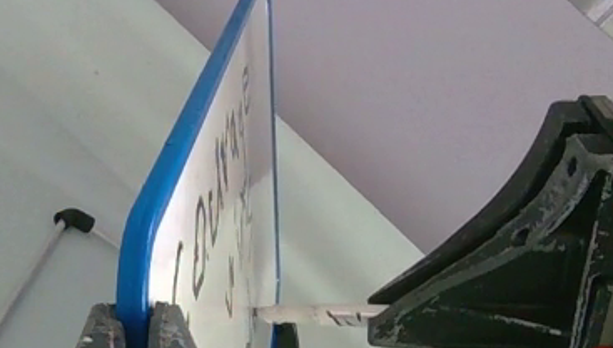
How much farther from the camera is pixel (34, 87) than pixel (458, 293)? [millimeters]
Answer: 186 mm
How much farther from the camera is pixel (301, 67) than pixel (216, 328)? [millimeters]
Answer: 615 mm
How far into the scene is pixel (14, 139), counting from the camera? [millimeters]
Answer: 436 mm
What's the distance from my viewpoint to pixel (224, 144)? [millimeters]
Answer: 231 mm
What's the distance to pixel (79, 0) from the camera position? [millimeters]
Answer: 675 mm
